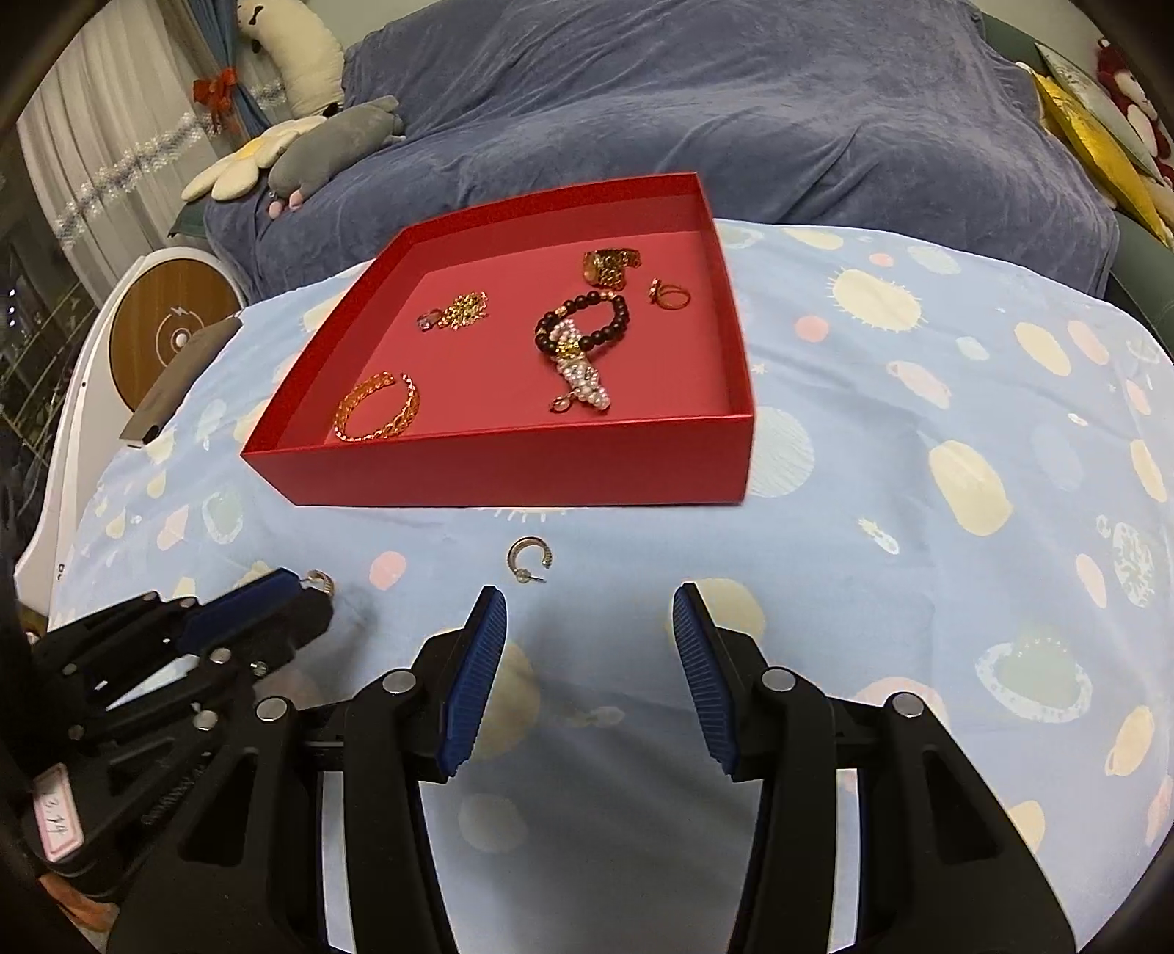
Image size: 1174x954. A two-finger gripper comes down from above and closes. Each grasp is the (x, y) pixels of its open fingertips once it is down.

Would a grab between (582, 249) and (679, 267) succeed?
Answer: No

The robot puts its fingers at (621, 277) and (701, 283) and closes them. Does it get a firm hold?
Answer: No

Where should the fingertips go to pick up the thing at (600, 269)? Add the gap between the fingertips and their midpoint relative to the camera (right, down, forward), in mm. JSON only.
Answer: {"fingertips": [[574, 269], [646, 273]], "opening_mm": 52, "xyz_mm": [14, -137, 278]}

